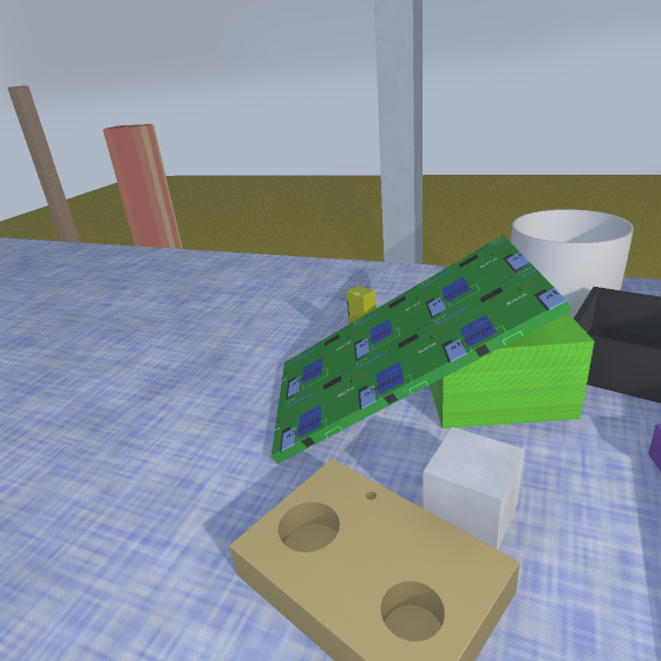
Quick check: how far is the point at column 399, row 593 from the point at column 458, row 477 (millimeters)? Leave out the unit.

70

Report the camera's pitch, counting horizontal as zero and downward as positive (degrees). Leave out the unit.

28

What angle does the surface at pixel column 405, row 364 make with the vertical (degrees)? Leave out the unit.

61

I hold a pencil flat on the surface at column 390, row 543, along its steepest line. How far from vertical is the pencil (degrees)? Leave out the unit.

90

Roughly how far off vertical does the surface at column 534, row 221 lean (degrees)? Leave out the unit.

0

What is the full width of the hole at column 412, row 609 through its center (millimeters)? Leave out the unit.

31

